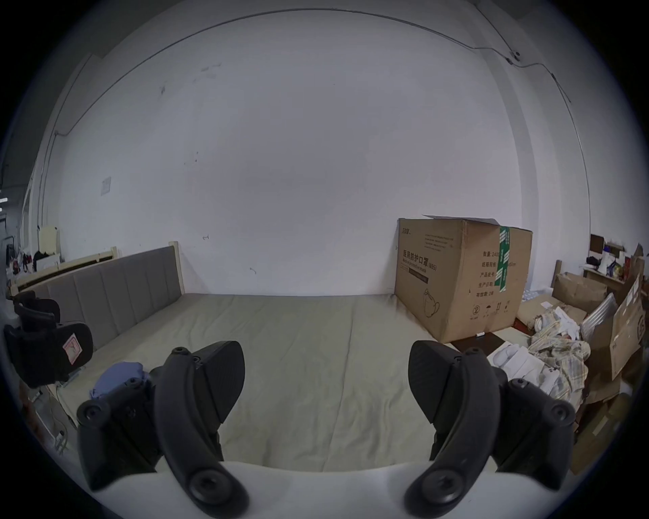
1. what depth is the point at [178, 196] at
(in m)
1.049 m.
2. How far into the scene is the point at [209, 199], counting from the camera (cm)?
107.5 cm.
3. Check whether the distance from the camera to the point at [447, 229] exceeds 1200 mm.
No.
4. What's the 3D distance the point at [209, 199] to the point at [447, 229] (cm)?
133.9 cm.
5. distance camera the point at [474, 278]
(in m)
0.592 m.
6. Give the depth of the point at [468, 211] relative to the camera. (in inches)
45.1 in.
